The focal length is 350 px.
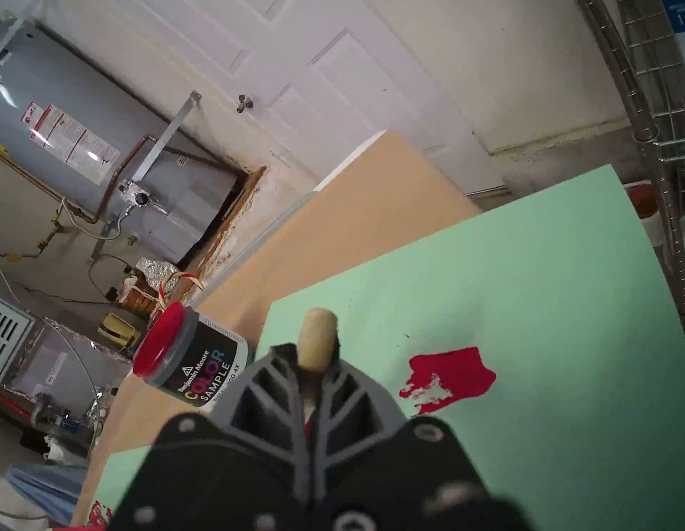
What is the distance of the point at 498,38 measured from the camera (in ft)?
2.532

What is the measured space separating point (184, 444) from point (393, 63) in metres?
1.138

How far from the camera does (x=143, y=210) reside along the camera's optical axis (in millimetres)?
1494

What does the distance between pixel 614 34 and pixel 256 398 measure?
405 millimetres

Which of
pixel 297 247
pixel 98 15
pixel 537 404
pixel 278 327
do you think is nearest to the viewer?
pixel 537 404

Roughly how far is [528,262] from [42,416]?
1.813 metres

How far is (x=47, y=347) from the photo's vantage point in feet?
4.021

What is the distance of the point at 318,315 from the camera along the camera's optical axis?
4.43 inches

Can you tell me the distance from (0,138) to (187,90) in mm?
930

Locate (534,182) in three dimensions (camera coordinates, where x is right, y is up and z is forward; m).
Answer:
(0.609, 0.262, 1.077)

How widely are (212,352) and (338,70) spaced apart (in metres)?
1.102

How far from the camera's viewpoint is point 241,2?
97.9cm

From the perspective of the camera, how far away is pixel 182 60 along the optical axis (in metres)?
1.314

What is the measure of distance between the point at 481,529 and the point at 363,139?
55.36 inches

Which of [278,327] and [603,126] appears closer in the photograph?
[278,327]

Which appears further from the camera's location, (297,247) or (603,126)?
(603,126)

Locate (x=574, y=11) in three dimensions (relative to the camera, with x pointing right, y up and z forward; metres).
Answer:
(0.504, 0.535, 0.626)

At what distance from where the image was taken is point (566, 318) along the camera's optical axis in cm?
13.7

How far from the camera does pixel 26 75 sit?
1154mm

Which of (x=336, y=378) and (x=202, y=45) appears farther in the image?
(x=202, y=45)

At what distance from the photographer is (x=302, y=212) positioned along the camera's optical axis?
40.9 cm

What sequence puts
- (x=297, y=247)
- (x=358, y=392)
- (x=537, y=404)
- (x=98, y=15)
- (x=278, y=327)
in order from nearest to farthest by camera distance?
(x=358, y=392)
(x=537, y=404)
(x=278, y=327)
(x=297, y=247)
(x=98, y=15)

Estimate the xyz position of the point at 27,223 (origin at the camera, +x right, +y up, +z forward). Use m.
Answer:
(-1.745, 0.238, 1.583)
